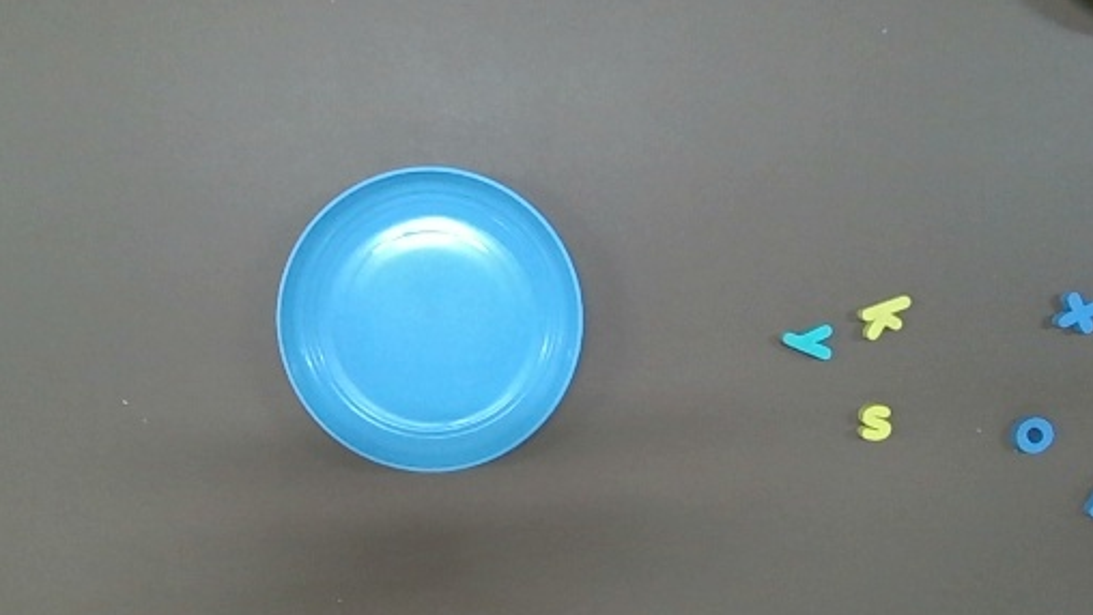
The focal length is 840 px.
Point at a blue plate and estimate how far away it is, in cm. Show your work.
Position in the image: (431, 295)
Endpoints: (278, 319), (582, 319)
Apparent size = 582 - 278 = 304 px
Actual size: about 19.6 cm
Distance from the camera = focal length * actual size / apparent size = 840 * 19.6 / 304 = 54.2 cm
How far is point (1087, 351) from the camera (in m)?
0.561
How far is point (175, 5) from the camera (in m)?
0.540
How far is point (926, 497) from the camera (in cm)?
57.3
